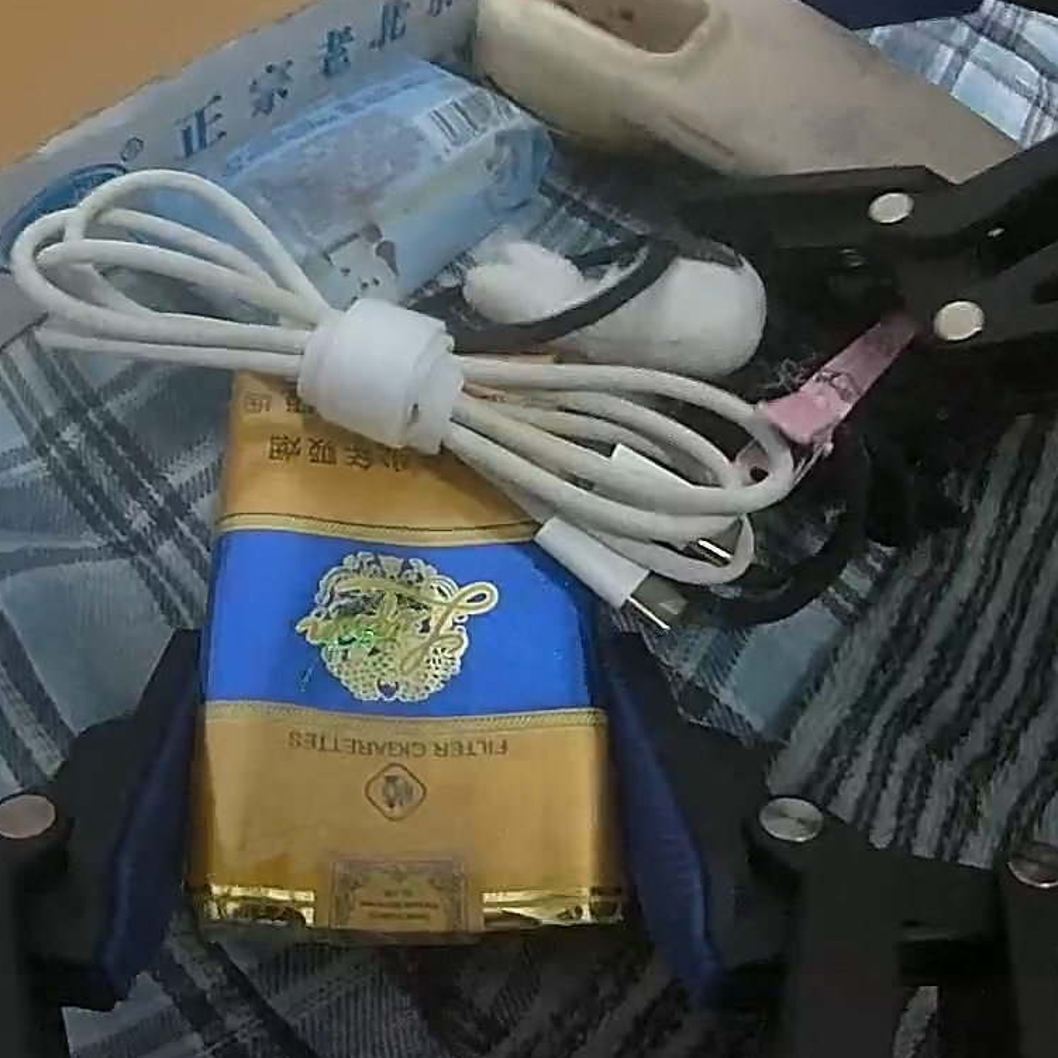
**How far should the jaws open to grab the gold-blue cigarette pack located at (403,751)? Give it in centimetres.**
4.8 centimetres

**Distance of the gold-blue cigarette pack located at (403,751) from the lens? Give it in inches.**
Around 3.8 inches.

